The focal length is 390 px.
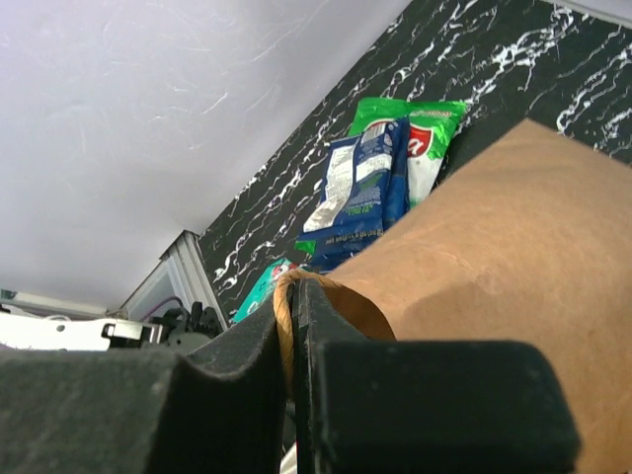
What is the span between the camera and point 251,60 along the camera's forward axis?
0.665 m

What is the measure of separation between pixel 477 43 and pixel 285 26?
31.0cm

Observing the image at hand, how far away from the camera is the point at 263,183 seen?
765 mm

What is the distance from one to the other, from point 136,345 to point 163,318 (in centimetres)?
3.7

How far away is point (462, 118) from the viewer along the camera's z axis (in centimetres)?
55.9

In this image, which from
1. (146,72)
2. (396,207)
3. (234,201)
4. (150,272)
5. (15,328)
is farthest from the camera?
(150,272)

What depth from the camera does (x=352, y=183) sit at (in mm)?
533

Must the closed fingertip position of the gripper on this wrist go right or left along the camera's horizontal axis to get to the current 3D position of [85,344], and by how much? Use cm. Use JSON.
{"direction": "left", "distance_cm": 19.1}

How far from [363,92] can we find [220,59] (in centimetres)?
25.1

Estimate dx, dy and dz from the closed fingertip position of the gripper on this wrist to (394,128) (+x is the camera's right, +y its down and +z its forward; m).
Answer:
(0.115, -0.170, 0.383)

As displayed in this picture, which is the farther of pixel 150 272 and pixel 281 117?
pixel 150 272

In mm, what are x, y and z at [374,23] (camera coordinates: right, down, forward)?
(107, -401, 710)

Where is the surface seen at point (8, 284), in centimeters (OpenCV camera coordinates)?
(-60.4, 8.6, 75.2)

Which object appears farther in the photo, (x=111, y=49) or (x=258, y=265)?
(x=258, y=265)

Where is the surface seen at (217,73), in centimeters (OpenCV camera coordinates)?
(-16.8, -28.3, 65.4)

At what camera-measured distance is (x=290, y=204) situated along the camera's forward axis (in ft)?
2.301

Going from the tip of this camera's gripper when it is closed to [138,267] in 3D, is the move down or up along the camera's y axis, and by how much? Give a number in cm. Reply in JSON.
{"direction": "down", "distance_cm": 4.2}

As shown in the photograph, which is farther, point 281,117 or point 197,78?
point 281,117

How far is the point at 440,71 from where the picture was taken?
0.607 meters

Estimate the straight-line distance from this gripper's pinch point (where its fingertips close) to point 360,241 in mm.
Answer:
328

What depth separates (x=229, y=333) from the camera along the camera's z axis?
0.090 m

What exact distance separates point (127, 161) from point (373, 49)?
490 mm

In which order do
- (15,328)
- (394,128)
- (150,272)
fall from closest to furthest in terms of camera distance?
(15,328) → (394,128) → (150,272)

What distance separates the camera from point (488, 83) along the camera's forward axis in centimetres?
55.3

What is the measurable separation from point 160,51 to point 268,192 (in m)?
0.291

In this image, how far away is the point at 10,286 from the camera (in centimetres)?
75.5

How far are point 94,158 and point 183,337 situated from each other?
48.5 centimetres
